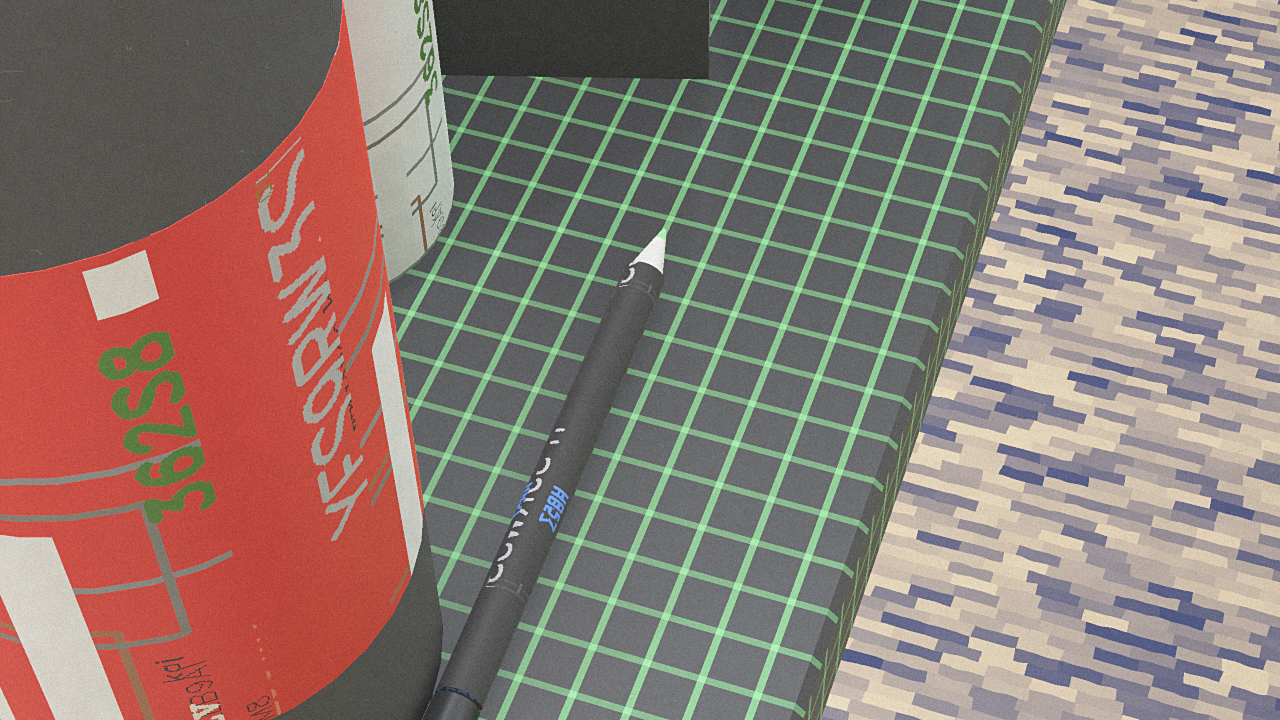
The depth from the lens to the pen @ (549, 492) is 42.4 cm.
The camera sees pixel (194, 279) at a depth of 28.0 cm.
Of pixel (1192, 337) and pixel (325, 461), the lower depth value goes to pixel (325, 461).
